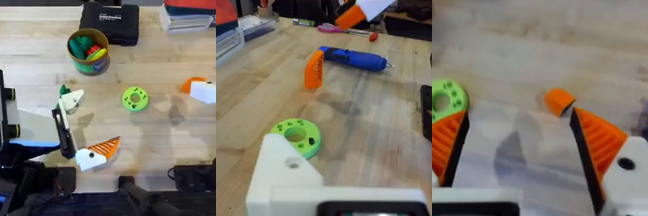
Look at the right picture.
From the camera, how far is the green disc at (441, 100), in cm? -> around 37.4 cm
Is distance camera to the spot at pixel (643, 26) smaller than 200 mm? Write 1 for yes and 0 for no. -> 0
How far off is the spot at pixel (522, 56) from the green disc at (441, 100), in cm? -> around 16.7 cm
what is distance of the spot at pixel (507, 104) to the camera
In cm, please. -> around 38.0 cm
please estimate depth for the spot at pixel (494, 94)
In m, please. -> around 0.384 m
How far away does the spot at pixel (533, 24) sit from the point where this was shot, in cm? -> around 41.9 cm
